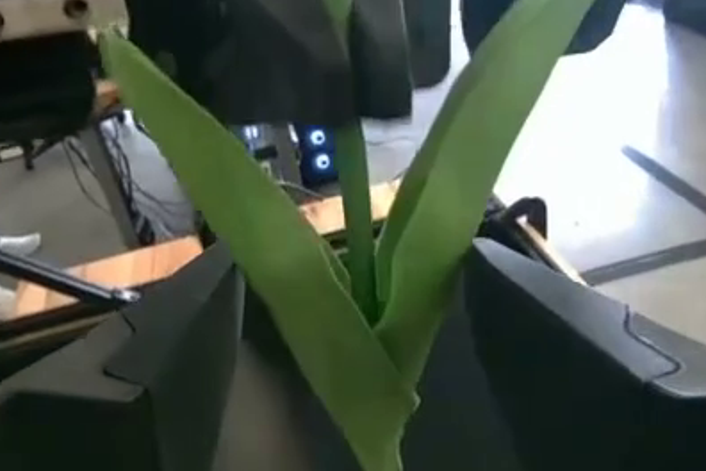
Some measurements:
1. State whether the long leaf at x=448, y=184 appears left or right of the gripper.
right
